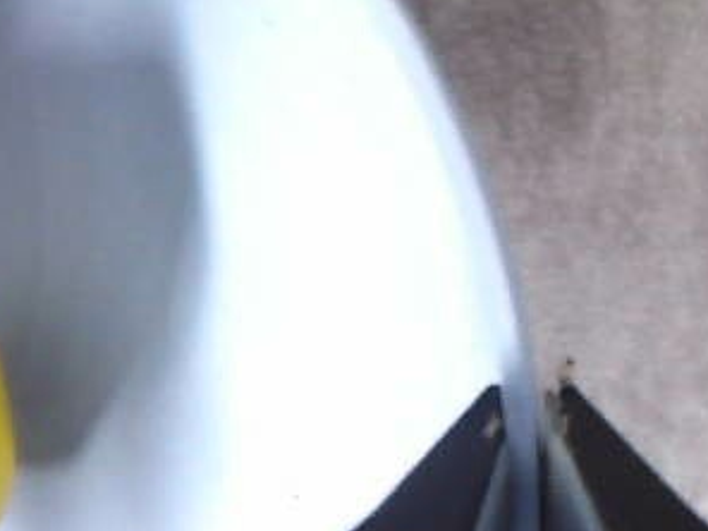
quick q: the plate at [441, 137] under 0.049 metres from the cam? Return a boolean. False
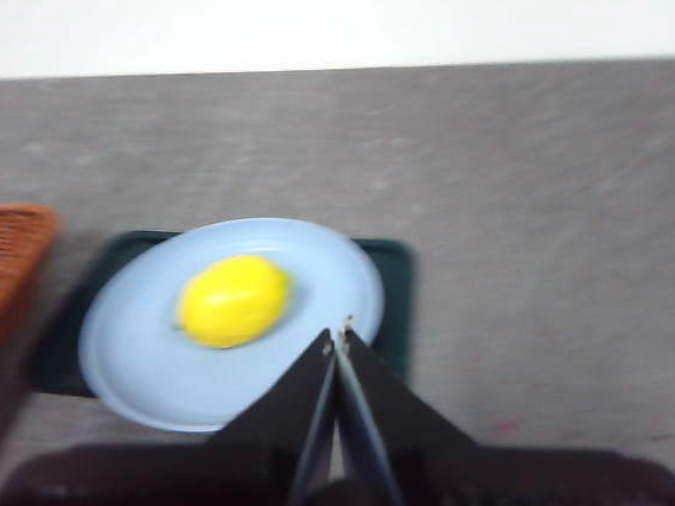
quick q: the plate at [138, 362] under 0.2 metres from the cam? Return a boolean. False
